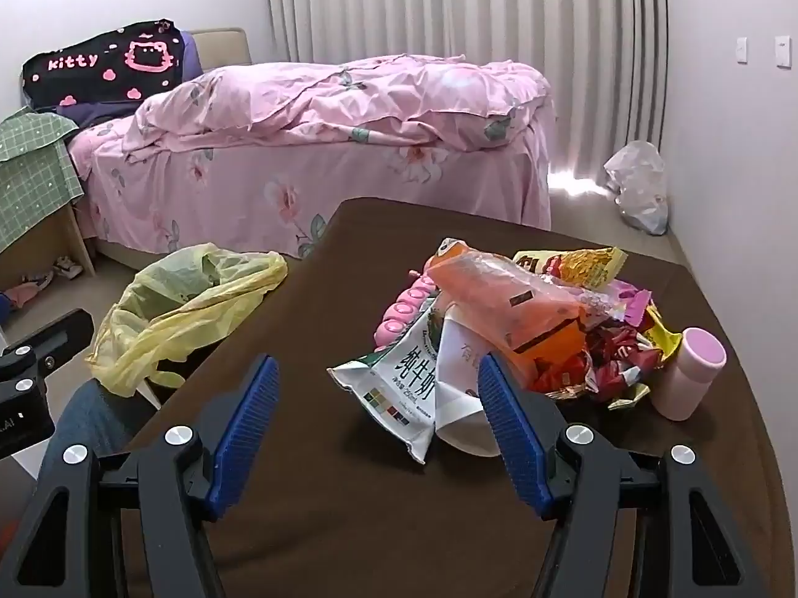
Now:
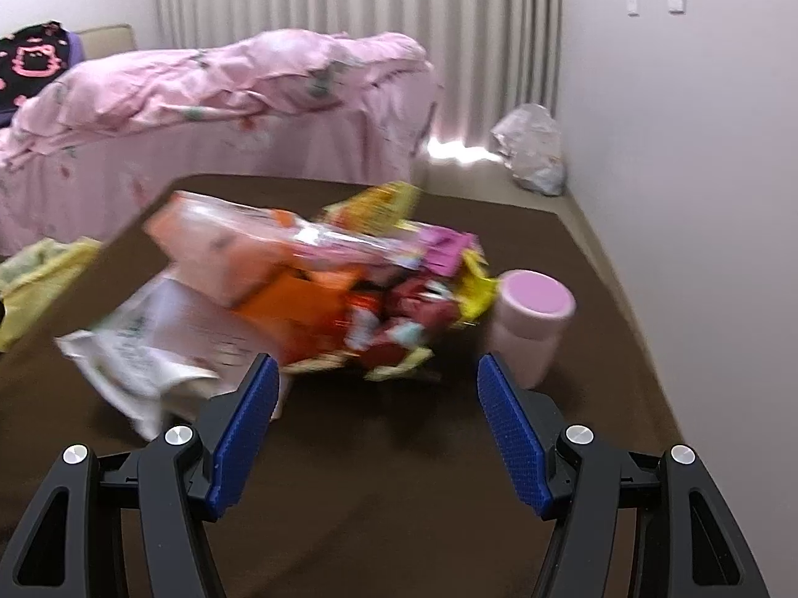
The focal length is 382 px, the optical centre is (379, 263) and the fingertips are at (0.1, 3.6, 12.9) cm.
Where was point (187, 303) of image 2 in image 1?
[467, 343]
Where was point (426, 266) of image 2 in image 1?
[623, 317]
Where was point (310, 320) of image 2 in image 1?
[561, 361]
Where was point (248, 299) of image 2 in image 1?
[531, 344]
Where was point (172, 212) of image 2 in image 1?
[458, 261]
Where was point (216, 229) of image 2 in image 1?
[515, 286]
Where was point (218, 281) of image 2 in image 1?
[507, 328]
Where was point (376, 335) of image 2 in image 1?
[605, 374]
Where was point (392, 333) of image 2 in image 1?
[621, 374]
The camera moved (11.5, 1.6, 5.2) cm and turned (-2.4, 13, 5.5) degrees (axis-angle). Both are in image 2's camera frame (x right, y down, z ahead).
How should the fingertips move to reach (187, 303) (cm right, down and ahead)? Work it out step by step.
Match in image 1: (467, 343)
Lens distortion: too large to triangulate
Depth by eye: about 19.4 cm
Right of the camera: about -10.7 cm
Down from the camera: about 2.2 cm
From the fingertips = (right, down, depth) - fingertips = (-10.7, 2.2, 19.4) - (0.1, 3.6, 12.9) = (-10.8, -1.4, 6.5) cm
Between the fingers? no
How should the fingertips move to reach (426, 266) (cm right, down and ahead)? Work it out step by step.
Match in image 1: (623, 317)
Lens distortion: too large to triangulate
Depth by eye: about 27.6 cm
Right of the camera = (x - centre x) * depth / focal length = (426 - 379) * 27.6 / 382 = 3.4 cm
Down from the camera = (y - centre y) * depth / focal length = (266 - 263) * 27.6 / 382 = 0.2 cm
From the fingertips = (right, down, depth) - fingertips = (3.4, 0.2, 27.6) - (0.1, 3.6, 12.9) = (3.3, -3.4, 14.7) cm
Between the fingers? no
